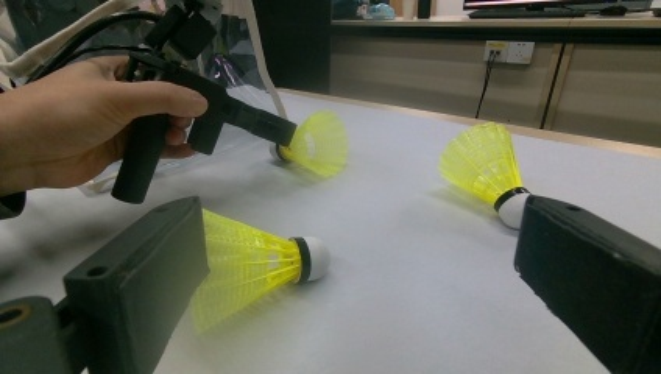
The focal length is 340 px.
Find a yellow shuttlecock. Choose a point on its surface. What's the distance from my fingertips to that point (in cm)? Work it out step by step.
Where the fingertips would meet: at (356, 212), depth ~ 11.2 cm
Yellow shuttlecock: at (317, 150), depth ~ 34.4 cm
Ahead = object depth - fingertip depth = 34.4 - 11.2 = 23.2 cm
Right of the fingertips ~ -2.1 cm
Down from the fingertips ~ -4.6 cm
Distance = sqrt(ahead**2 + right**2 + down**2) = sqrt(23.2**2 + (-2.1)**2 + (-4.6)**2) = 23.7 cm
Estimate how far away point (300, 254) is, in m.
0.20
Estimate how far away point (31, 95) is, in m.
0.20
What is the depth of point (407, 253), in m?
0.23
